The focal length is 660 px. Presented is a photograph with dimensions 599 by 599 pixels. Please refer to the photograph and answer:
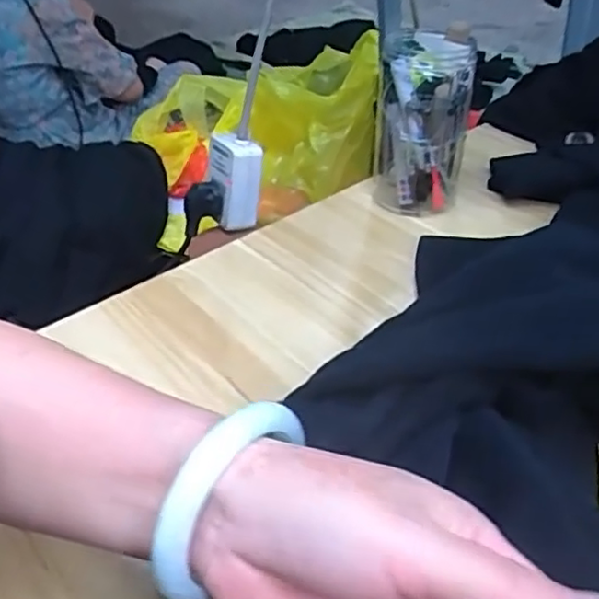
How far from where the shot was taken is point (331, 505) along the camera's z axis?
0.608 ft

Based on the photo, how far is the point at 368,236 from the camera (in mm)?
607

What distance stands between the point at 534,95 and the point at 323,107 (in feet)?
0.792

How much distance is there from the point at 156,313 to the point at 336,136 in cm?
30.0

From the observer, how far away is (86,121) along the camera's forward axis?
1.520m

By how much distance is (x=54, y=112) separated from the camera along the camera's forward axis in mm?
1437

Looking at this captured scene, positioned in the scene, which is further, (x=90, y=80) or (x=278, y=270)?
(x=90, y=80)

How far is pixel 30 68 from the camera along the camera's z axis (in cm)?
134.6

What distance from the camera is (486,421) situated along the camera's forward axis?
1.210 ft

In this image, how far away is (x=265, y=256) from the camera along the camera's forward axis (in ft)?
1.942

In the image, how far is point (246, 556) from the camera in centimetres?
19.6

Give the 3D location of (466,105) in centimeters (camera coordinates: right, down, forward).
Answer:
(14.5, -16.8, 57.1)

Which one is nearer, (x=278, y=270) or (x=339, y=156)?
(x=278, y=270)

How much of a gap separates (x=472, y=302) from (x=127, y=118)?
1.411m

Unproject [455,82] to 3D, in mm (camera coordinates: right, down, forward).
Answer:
(133, -185, 562)

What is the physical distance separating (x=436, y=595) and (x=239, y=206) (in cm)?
53.2

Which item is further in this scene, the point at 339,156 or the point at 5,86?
the point at 5,86

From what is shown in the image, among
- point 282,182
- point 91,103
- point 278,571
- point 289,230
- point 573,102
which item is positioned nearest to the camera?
point 278,571

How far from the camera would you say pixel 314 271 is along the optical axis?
0.574m

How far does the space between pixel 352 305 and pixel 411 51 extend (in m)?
0.229

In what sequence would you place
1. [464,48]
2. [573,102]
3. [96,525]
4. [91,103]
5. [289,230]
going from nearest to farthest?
[96,525], [464,48], [289,230], [573,102], [91,103]

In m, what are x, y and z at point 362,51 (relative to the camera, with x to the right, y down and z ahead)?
(0.068, -0.267, 0.707)

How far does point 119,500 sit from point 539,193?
0.521m
